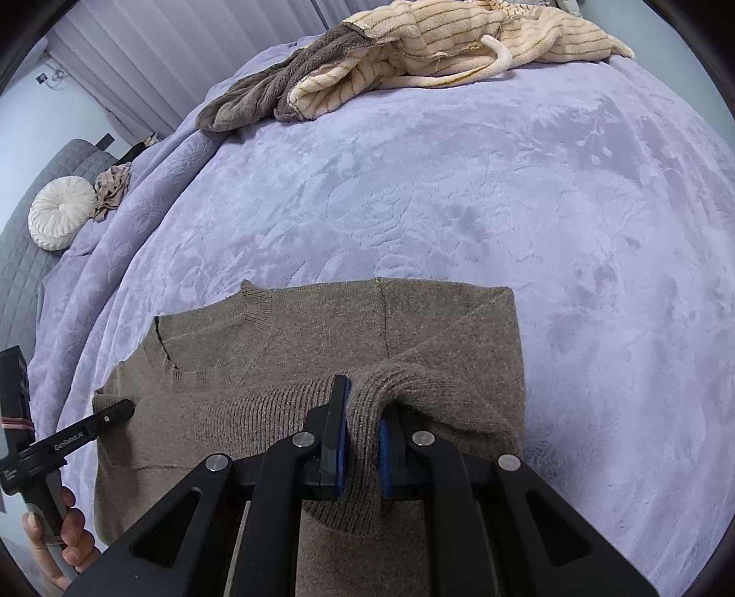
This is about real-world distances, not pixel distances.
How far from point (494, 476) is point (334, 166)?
243 mm

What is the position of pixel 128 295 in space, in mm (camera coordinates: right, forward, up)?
(-336, 309, 26)

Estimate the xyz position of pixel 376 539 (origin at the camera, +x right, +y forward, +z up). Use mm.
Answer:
(8, 105, -109)

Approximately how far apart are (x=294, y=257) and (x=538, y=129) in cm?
23.3

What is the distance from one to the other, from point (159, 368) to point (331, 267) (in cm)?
19.9

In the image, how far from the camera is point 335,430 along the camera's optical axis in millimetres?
79

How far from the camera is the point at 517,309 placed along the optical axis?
0.442ft

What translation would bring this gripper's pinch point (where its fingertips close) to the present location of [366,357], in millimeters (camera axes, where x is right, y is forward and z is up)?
(2, 21, 14)

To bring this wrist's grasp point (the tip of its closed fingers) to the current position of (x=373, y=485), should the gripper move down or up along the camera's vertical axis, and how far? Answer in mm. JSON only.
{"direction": "down", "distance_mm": 19}

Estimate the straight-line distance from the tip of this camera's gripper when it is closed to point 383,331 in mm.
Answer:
36

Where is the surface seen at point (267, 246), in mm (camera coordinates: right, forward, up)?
(-78, 225, 57)

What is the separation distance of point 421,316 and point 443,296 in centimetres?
1.6

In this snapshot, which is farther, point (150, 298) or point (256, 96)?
point (256, 96)

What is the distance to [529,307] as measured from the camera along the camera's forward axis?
0.132 meters

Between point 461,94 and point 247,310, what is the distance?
295mm

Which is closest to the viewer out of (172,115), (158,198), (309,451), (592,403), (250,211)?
(309,451)

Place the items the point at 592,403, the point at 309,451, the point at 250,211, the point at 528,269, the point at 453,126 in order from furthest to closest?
1. the point at 250,211
2. the point at 453,126
3. the point at 528,269
4. the point at 592,403
5. the point at 309,451

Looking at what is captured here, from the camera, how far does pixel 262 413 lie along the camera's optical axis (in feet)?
0.409

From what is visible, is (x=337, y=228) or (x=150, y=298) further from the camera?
(x=150, y=298)

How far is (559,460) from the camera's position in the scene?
98mm

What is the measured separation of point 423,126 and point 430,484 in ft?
0.814

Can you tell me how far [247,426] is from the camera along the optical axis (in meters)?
0.125

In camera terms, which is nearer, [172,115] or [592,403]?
[592,403]

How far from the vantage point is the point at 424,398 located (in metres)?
0.099

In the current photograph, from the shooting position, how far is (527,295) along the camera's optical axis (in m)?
0.135

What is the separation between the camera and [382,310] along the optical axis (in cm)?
15.5

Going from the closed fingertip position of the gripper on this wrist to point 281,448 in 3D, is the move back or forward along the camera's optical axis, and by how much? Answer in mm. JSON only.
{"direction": "back", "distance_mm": 58}
